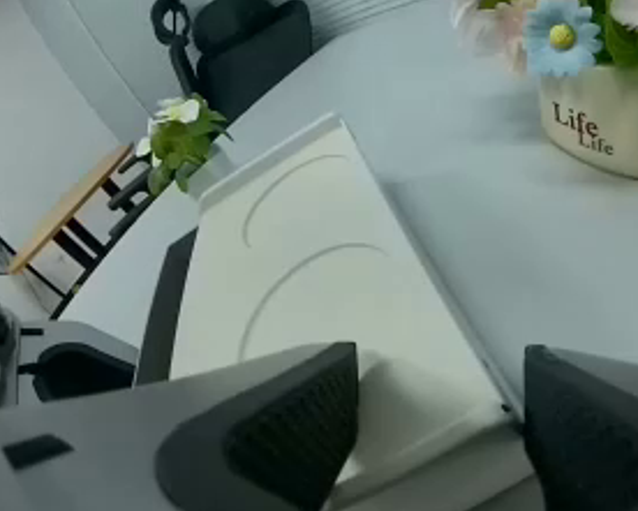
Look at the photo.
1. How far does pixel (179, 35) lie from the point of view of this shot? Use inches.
43 in.
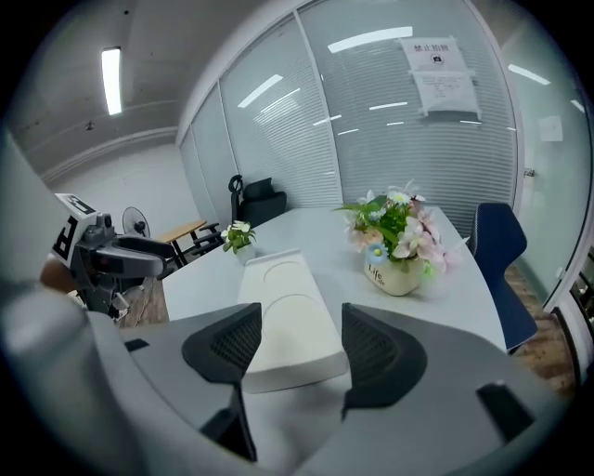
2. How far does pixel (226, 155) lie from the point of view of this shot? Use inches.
54 in.
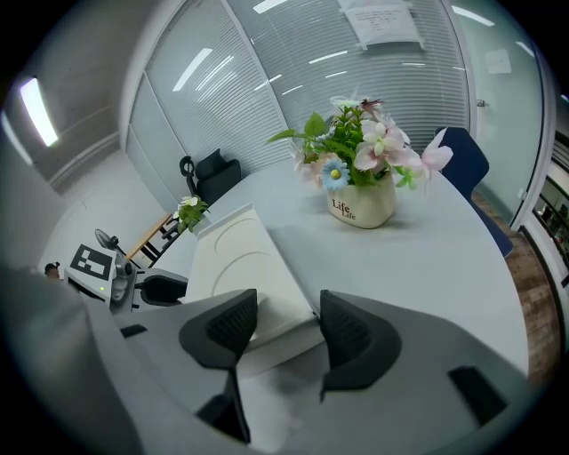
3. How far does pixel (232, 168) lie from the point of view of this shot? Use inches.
36 in.
